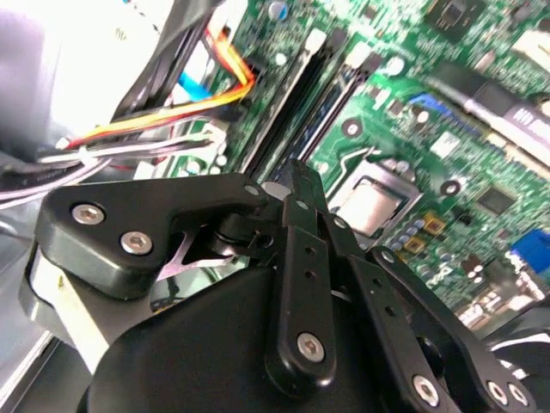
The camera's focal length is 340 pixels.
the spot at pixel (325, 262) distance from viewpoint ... 0.094 m.
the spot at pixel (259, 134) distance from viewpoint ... 0.187 m.
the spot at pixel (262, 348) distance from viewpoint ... 0.068 m.
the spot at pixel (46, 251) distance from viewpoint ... 0.072 m.
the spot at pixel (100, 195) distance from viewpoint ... 0.082 m.
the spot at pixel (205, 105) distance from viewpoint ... 0.148 m.
